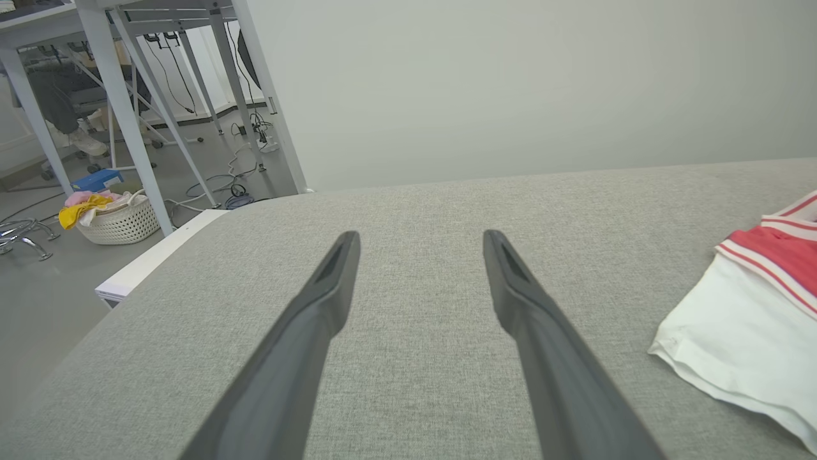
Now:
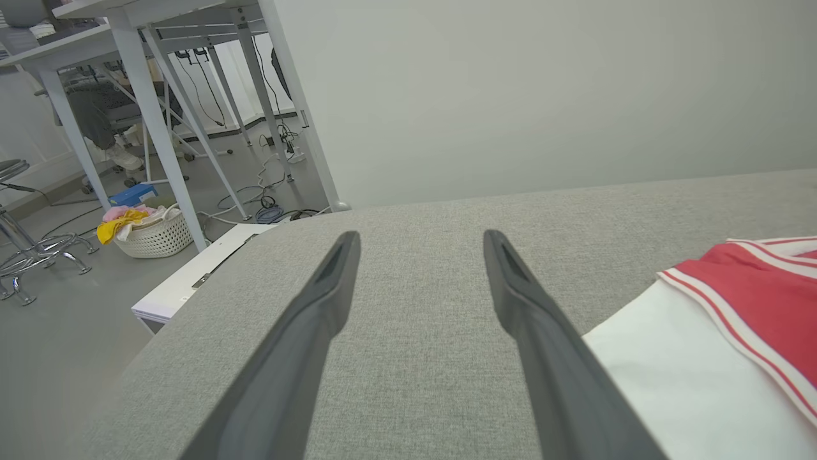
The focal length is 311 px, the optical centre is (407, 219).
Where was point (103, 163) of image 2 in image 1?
[65, 148]
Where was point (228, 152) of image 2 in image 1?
[199, 140]
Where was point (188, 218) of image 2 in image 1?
[155, 205]
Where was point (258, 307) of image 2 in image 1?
[219, 274]
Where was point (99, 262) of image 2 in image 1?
[60, 248]
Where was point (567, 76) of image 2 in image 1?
[517, 76]
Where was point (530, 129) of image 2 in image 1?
[485, 124]
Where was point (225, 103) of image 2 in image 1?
[196, 89]
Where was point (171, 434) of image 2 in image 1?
[133, 376]
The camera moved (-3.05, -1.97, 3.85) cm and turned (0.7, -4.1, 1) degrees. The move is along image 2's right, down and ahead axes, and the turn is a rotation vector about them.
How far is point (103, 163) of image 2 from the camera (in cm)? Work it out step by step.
Match in image 1: (65, 148)
Lens distortion: too large to triangulate
Estimated depth ≈ 220.4 cm
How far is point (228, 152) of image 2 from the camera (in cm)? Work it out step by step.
Match in image 1: (199, 140)
Lens distortion: small
Corrected for the turn = (199, 140) rotated by (-0.7, 4.1, -1) degrees = (229, 151)
Shift in x = 229 - 228 = 1 px, too small to triangulate
Estimated depth ≈ 234.0 cm
